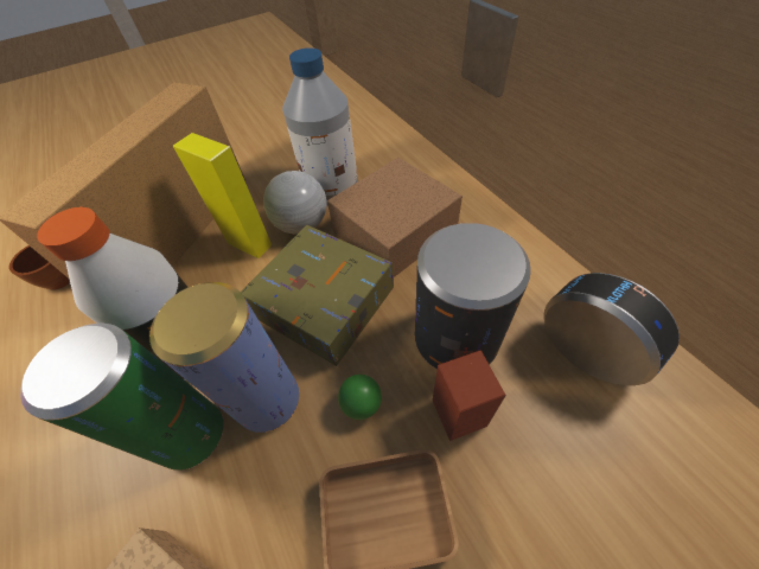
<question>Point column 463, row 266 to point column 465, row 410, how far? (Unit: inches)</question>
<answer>3.6</answer>
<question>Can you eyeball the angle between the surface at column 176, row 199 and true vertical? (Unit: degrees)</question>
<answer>0</answer>
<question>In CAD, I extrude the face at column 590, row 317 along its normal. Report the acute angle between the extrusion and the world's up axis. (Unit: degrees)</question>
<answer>90</answer>
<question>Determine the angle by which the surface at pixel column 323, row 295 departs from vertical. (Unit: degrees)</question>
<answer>90</answer>
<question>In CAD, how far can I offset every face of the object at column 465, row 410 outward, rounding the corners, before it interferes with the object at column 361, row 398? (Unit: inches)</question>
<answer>1.6</answer>
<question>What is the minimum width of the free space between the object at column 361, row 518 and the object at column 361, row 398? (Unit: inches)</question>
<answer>1.2</answer>
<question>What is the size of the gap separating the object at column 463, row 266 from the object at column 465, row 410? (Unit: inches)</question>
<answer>0.4</answer>
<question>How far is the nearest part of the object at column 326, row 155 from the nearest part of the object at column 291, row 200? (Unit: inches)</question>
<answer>0.2</answer>
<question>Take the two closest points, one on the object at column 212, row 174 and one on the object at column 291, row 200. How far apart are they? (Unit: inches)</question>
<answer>0.4</answer>
